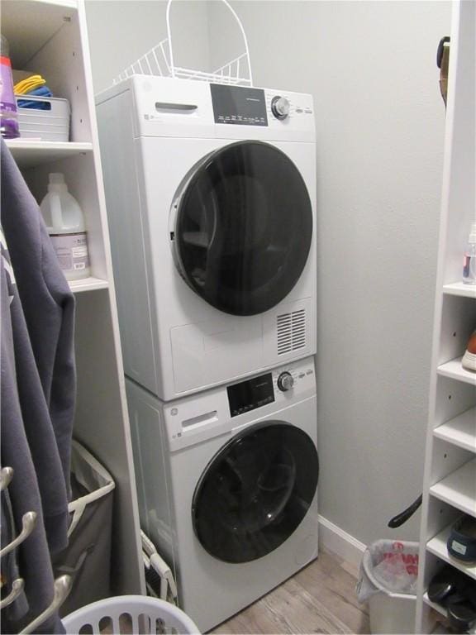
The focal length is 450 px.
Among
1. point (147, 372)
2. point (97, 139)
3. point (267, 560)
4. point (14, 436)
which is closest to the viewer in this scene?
point (14, 436)

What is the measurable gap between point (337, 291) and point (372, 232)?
10.0 inches

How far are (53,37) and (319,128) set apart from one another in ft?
2.87

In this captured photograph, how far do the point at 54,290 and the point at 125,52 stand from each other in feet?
4.58

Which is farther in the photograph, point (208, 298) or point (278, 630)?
point (278, 630)

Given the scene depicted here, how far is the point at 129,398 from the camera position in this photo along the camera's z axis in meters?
1.51

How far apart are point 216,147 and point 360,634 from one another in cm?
162

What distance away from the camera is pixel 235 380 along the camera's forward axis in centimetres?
146

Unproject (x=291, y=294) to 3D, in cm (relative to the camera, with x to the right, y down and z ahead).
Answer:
(18, -8, 152)

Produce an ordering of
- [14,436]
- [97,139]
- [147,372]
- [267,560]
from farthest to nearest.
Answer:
1. [267,560]
2. [147,372]
3. [97,139]
4. [14,436]

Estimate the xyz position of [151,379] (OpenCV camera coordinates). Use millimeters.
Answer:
(-258, 184, 1345)

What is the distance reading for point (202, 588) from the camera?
1483 millimetres

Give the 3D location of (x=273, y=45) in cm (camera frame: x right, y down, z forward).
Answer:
(13, -101, 167)

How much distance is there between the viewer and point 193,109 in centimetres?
122

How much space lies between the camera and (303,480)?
1.65 meters

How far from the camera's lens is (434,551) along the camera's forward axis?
1091 millimetres

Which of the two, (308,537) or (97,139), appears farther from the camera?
(308,537)

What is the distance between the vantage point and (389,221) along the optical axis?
4.65 ft

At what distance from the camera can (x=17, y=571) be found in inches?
29.1

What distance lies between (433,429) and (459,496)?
0.53 ft

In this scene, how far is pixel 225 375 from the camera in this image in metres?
1.41

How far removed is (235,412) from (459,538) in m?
0.69
